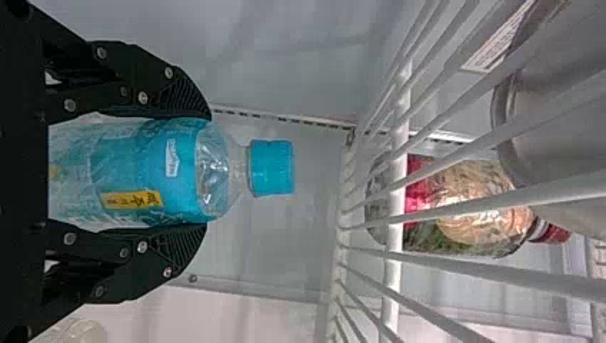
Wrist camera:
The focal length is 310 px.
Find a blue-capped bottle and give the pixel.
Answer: (179,172)
